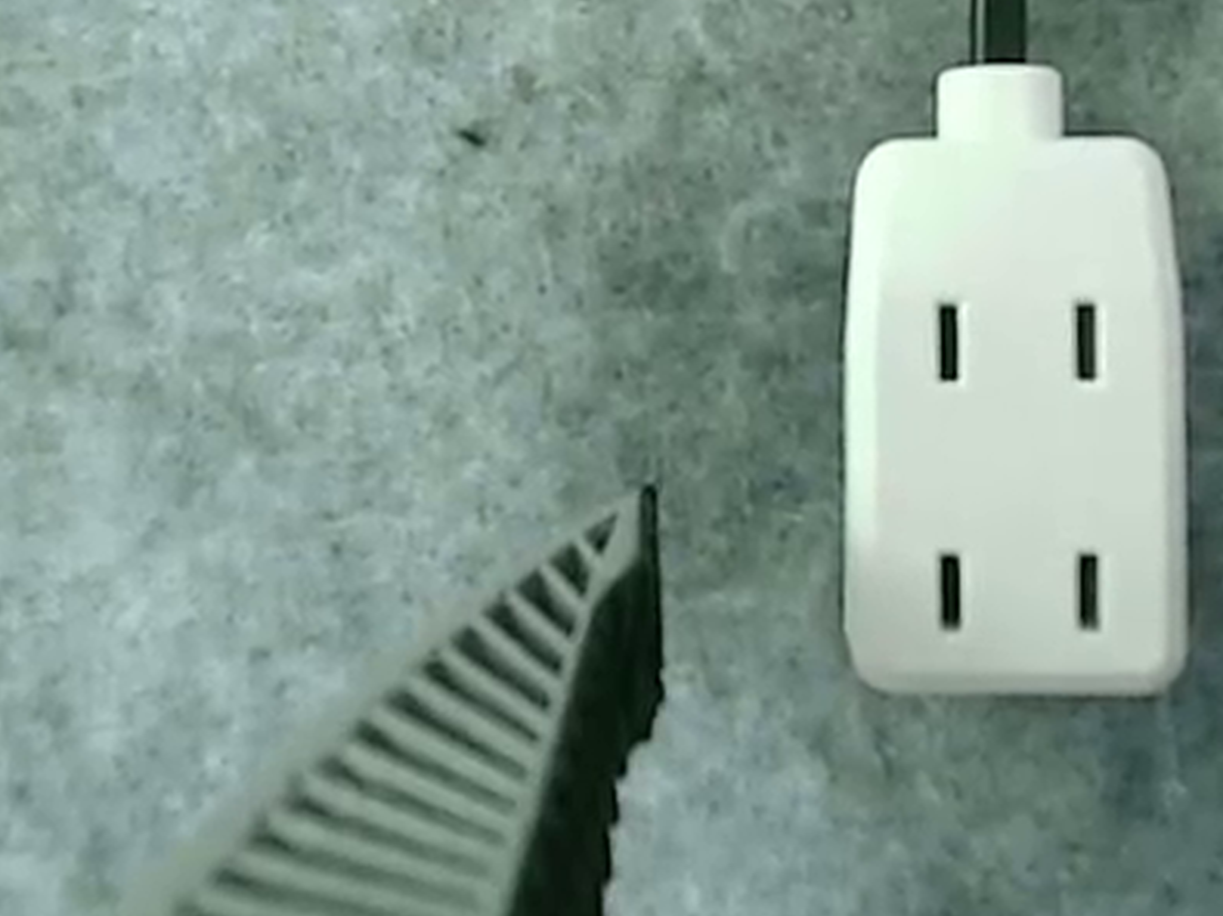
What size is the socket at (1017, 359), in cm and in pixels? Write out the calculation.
Physical span ~ 5.2 cm
Endpoints: (1017, 66), (1017, 691)
Apparent span = 691 - 66 = 625 px
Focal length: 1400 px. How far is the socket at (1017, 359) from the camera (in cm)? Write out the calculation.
Depth = focal length * physical span / apparent span = 1400 * 5.2 / 625 = 11.6 cm
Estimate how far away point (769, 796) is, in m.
0.142
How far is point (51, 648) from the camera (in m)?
0.145
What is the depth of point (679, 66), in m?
0.143
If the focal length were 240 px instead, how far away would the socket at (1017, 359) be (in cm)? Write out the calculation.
Depth = focal length * physical span / apparent span = 240 * 5.2 / 625 = 2.0 cm
